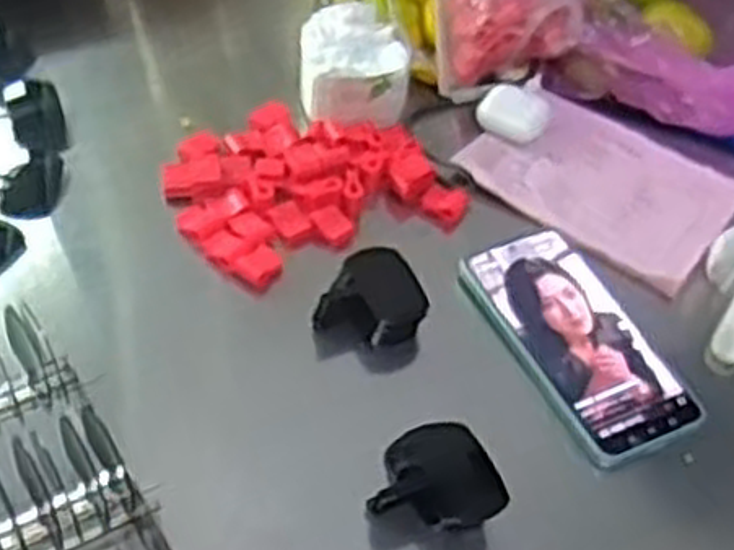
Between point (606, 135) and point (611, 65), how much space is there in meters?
0.050

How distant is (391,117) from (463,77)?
0.235 feet

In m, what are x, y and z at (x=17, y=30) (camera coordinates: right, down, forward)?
(-0.287, -0.201, 0.918)

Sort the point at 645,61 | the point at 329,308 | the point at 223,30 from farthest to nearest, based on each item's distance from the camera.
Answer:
the point at 223,30
the point at 645,61
the point at 329,308

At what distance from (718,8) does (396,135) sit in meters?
0.294

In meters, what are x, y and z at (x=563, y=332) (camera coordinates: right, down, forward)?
(0.118, 0.035, 0.704)

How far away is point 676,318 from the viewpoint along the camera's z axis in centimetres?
75.9

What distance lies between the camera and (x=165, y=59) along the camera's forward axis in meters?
1.056

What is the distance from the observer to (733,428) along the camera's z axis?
1738 millimetres

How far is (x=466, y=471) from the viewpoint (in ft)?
2.033

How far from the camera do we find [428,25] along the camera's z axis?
0.866 metres

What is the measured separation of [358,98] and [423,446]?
28.1 cm

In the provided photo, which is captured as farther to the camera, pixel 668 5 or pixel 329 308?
pixel 668 5

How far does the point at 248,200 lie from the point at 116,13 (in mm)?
371

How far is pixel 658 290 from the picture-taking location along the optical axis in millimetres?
747

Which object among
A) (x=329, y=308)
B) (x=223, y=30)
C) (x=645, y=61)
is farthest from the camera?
(x=223, y=30)

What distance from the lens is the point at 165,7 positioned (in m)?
1.036

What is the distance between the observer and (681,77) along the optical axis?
0.782m

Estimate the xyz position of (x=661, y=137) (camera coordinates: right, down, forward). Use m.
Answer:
(0.210, -0.099, 0.842)

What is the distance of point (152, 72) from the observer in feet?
3.472

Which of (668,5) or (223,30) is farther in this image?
(223,30)

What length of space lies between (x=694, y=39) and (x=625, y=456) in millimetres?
339
